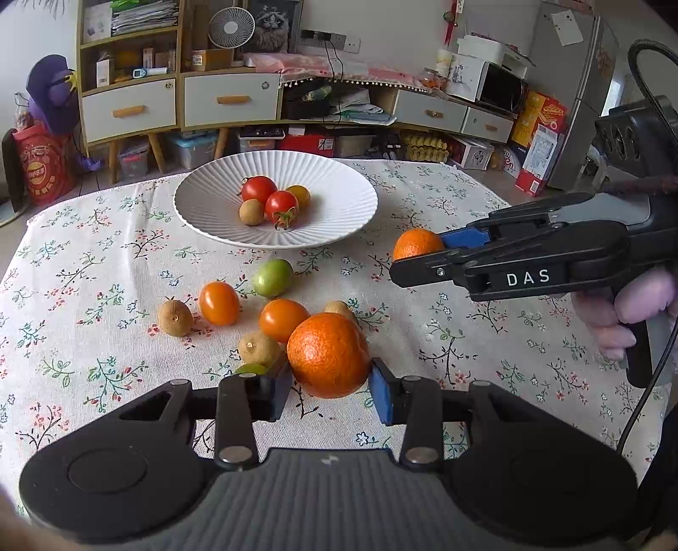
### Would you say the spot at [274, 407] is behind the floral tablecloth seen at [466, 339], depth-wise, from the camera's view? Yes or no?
no

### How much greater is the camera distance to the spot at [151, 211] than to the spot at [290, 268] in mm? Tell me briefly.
by 67 millimetres

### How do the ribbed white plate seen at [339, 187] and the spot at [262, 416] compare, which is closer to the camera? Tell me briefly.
Looks like the spot at [262, 416].

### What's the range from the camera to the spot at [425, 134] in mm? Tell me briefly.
Depth: 1450 millimetres.

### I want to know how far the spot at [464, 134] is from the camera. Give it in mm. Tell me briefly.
Somewhere near 1477 millimetres.

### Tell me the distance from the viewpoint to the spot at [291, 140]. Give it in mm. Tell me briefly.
Its depth is about 1177 millimetres.

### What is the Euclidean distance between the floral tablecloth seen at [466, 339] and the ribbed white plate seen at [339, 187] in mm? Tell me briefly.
About 213 millimetres apart.

